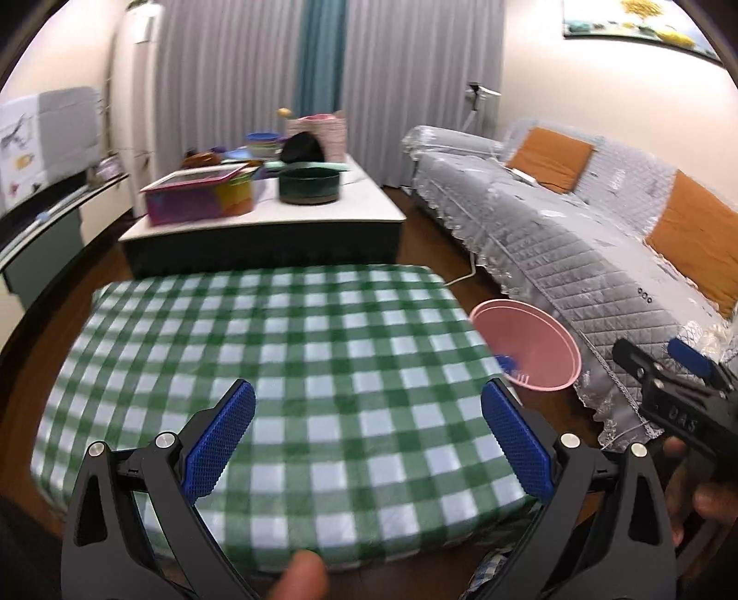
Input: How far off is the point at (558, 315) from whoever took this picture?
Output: 71.9 cm
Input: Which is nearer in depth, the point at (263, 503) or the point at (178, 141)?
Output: The point at (263, 503)
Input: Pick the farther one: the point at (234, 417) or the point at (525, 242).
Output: The point at (525, 242)
